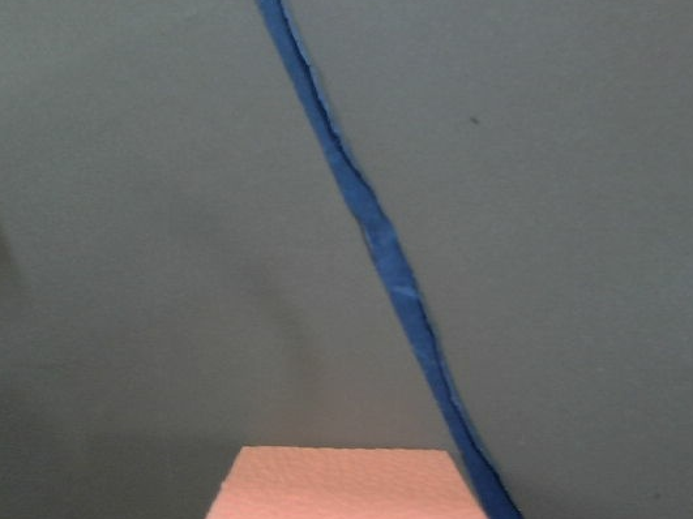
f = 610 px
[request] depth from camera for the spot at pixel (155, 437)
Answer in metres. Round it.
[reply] Roughly 0.18 metres
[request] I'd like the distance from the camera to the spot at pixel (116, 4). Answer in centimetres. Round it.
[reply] Roughly 18 centimetres
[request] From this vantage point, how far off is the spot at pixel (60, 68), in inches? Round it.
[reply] Roughly 7 inches
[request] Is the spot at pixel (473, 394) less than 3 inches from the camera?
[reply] No
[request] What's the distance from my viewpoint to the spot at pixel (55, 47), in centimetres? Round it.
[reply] Roughly 18 centimetres
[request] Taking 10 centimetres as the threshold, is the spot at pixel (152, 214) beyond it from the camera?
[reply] Yes
